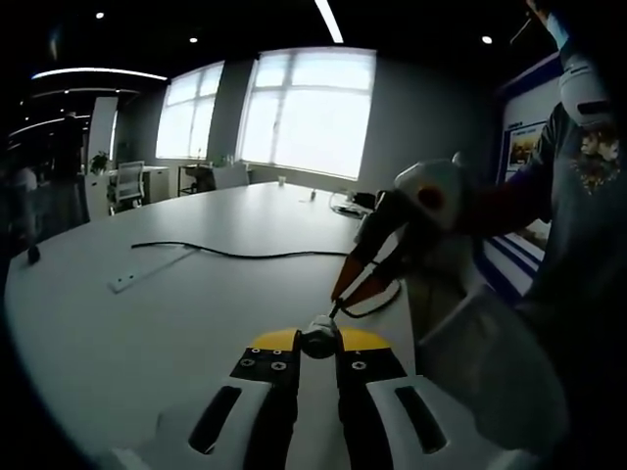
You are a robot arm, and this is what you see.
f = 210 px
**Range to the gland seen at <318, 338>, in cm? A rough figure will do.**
I'd estimate 11 cm.

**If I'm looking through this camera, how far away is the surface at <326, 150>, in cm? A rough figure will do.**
Roughly 243 cm from the viewpoint.

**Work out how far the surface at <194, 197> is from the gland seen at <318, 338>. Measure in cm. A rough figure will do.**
It comes to 124 cm.

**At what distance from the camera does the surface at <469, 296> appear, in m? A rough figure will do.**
Close to 0.27 m.

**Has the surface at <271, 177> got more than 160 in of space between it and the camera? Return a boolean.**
False

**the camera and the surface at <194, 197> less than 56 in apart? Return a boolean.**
True

